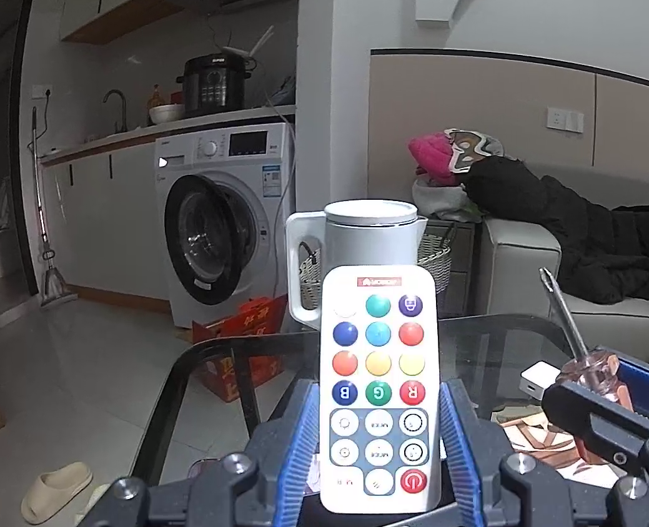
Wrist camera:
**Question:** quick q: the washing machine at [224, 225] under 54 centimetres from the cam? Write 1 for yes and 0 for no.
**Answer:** 0

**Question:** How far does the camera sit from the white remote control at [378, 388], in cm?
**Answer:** Estimated at 11.8 centimetres.

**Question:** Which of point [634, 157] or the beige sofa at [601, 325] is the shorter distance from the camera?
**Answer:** The beige sofa at [601, 325].

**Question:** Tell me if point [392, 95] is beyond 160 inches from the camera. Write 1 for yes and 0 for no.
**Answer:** 0

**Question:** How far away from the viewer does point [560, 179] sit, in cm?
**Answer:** It's about 143.2 centimetres away.

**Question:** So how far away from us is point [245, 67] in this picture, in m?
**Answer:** Around 1.494 metres.

